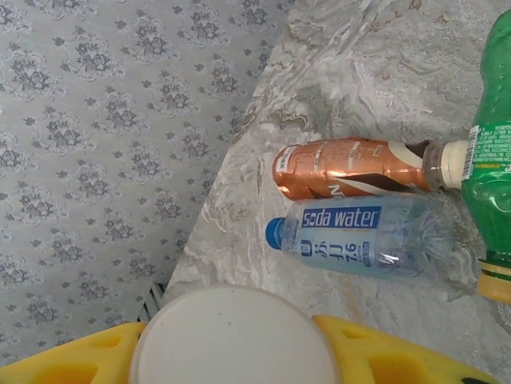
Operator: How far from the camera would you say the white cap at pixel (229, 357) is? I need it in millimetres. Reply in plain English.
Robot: From the viewpoint of this photo, the white cap at pixel (229, 357) is 71 mm away.
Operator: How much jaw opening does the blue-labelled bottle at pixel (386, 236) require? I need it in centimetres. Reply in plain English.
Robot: For the blue-labelled bottle at pixel (386, 236), the width is 5.4 cm.
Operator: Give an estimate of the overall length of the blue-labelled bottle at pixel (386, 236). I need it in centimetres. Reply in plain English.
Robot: Measured end to end, the blue-labelled bottle at pixel (386, 236) is approximately 15.8 cm.
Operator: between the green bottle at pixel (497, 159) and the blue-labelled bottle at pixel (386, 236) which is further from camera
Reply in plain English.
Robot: Out of the green bottle at pixel (497, 159) and the blue-labelled bottle at pixel (386, 236), the one further from the camera is the blue-labelled bottle.
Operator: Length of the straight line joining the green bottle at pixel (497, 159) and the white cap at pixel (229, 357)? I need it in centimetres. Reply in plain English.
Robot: The 3D distance between the green bottle at pixel (497, 159) and the white cap at pixel (229, 357) comes to 19.7 cm.
